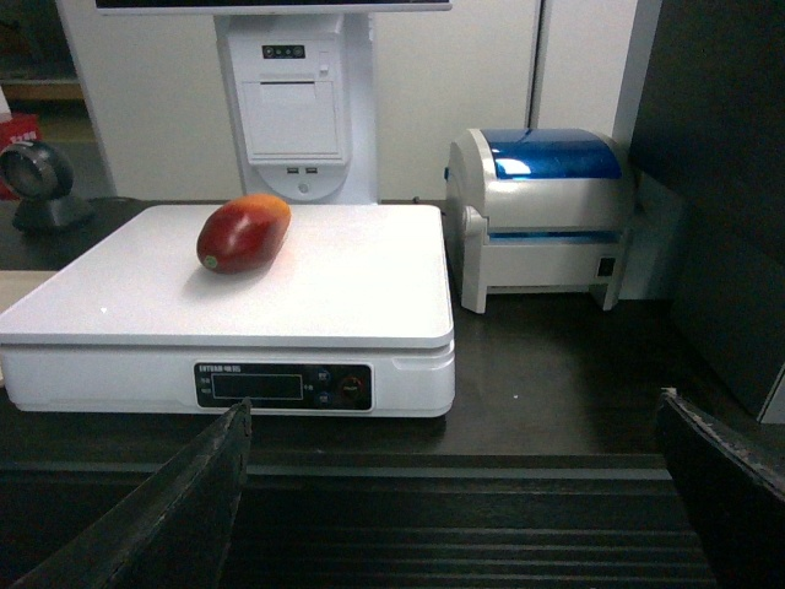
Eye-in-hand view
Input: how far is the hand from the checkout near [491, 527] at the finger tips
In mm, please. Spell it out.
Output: three hundred forty-seven millimetres
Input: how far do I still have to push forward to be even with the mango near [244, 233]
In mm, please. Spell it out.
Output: three hundred two millimetres
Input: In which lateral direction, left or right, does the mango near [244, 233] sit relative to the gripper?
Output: left
